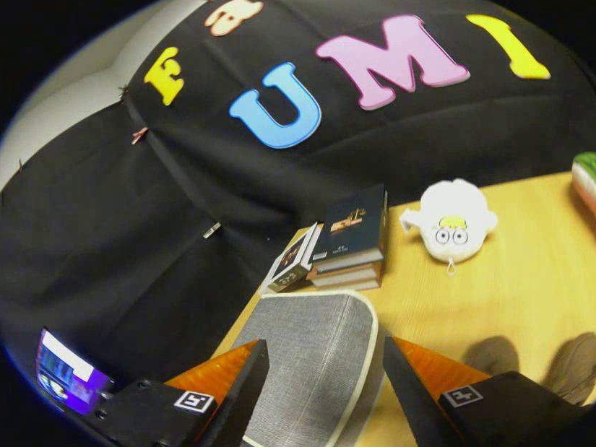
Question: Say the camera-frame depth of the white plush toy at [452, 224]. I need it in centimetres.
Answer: approx. 36.7 centimetres

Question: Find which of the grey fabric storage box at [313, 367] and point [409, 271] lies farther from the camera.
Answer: point [409, 271]

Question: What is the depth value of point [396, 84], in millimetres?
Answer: approx. 528 millimetres

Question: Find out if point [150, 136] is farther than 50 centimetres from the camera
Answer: yes

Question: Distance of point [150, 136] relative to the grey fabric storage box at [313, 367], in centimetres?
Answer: approx. 138.4 centimetres

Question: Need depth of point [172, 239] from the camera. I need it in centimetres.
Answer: approx. 100.6 centimetres

